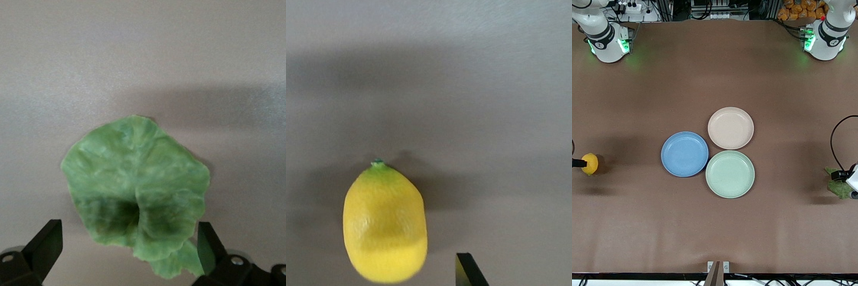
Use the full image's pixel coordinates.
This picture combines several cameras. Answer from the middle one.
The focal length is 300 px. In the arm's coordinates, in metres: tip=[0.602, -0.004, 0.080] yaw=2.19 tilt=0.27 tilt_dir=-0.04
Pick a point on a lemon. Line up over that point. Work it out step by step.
Lemon: at (385, 224)
Where the gripper would land: (379, 226)
Error right in the picture ≈ 0.003 m
Error up in the picture ≈ 0.001 m
Picture right, in the arm's axes = (cos(yaw), sin(yaw)) = (cos(2.19), sin(2.19)) = (-0.580, 0.814)
Picture up, in the arm's axes = (-sin(yaw), cos(yaw)) = (-0.814, -0.580)
Move = error right × picture right + error up × picture up = 0.003 × (-0.580, 0.814) + 0.001 × (-0.814, -0.580) = (-0.003, 0.002) m
Target = tip + move = (0.602, -0.004) + (-0.003, 0.002) = (0.599, -0.002) m
Distance to move = √((-0.003)² + 0.002²) = 0.004 m
Lined up before the move (within 0.02 m)? 0.004 < 0.02, so yes
